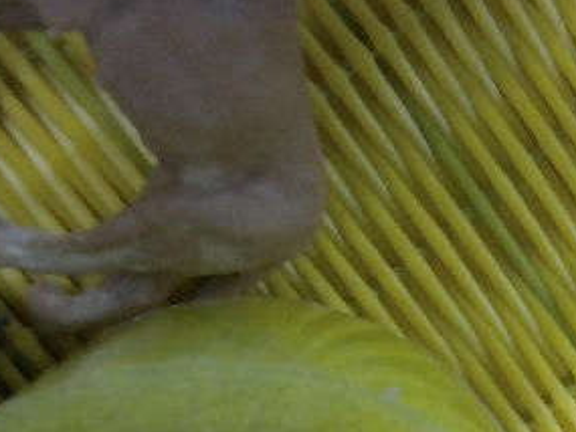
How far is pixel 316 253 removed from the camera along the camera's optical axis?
17.5 centimetres

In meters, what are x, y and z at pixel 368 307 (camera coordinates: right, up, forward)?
(0.015, -0.017, 0.175)

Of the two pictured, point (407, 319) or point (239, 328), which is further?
point (407, 319)

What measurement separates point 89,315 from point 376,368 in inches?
2.08

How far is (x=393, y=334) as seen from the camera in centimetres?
17.0

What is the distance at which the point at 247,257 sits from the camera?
0.150 metres

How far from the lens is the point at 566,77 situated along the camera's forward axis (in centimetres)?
17.2

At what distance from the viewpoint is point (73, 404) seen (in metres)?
0.125

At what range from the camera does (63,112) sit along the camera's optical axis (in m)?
0.170

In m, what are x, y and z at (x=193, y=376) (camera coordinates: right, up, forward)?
(-0.012, -0.021, 0.123)

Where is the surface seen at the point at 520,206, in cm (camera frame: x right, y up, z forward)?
(4.3, 0.2, 17.3)

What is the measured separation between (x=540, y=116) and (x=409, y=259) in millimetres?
36

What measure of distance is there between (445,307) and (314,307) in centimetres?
2.7

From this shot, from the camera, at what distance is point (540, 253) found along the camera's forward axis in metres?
0.174

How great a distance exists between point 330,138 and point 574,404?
0.227ft

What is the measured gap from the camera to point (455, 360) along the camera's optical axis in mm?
175

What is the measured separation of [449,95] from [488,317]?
0.042 meters

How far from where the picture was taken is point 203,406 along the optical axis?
4.80 inches

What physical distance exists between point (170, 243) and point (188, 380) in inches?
1.16

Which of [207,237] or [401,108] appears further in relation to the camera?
[401,108]

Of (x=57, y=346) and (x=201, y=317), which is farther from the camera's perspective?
(x=57, y=346)
